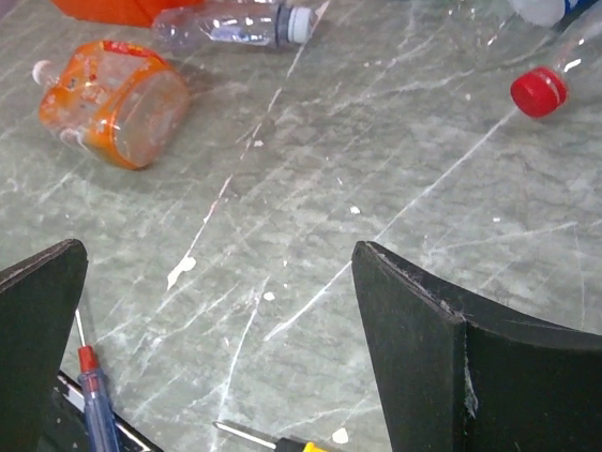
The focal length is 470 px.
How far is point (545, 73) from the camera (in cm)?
31.0
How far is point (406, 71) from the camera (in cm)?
40.5
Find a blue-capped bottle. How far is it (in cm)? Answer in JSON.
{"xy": [507, 12], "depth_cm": 38.9}
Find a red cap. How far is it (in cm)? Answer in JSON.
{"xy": [539, 90], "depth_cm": 30.9}
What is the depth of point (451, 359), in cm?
8.1
